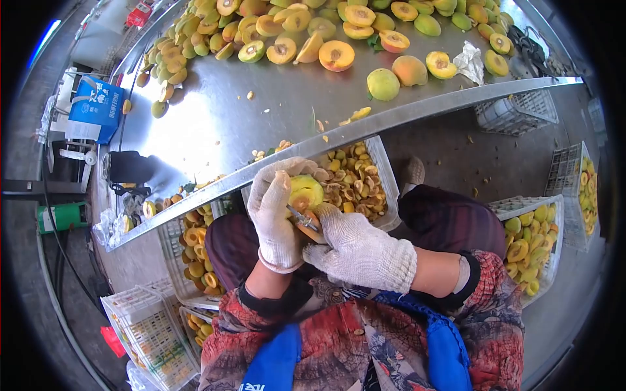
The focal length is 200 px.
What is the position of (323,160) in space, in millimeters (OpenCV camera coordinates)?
(42, -92, 552)

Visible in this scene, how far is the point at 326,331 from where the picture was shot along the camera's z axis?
0.205 m

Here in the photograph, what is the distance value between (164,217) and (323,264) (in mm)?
367

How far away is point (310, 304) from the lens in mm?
322

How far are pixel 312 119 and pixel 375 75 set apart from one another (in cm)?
13.3

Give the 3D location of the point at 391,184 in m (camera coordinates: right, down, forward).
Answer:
(0.179, -0.019, 0.404)

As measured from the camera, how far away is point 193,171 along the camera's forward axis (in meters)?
0.396

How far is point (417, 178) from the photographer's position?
59.0 centimetres

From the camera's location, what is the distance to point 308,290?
282 millimetres

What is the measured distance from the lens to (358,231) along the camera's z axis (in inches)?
7.43

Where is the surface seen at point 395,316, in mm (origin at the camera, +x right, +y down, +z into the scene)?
(115, 163, 211)

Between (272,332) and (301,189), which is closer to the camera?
(301,189)

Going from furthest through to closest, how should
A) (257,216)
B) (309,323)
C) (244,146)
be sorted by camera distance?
(244,146) > (309,323) > (257,216)

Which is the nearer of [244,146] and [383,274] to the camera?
[383,274]

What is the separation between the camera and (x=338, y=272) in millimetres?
186

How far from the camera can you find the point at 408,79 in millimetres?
270

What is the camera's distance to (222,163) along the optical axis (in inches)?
14.63

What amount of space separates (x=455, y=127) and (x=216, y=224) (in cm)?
86.5

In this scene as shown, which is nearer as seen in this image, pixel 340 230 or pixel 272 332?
pixel 340 230

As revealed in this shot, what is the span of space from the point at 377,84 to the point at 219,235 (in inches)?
16.57

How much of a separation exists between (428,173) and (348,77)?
19.44 inches

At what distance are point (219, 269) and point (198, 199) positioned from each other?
0.168 metres

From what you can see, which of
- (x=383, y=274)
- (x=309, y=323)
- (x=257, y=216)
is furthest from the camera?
(x=309, y=323)
